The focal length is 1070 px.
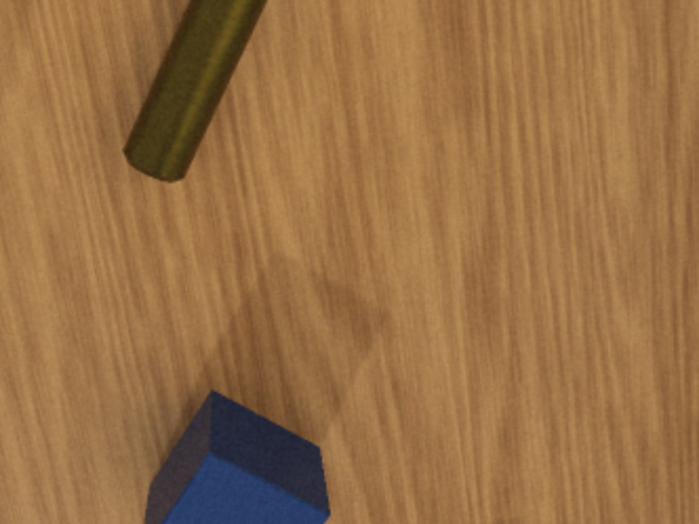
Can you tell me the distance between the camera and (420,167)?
18.7cm

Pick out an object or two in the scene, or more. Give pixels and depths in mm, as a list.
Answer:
- cube (234, 504): 178 mm

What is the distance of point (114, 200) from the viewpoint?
0.600ft

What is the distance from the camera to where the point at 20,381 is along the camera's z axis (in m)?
0.192

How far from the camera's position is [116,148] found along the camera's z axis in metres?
0.180

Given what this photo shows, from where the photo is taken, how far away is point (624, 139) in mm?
189

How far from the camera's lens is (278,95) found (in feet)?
0.590

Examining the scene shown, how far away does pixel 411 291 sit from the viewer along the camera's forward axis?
0.637ft

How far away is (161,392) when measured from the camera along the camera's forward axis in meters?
0.196
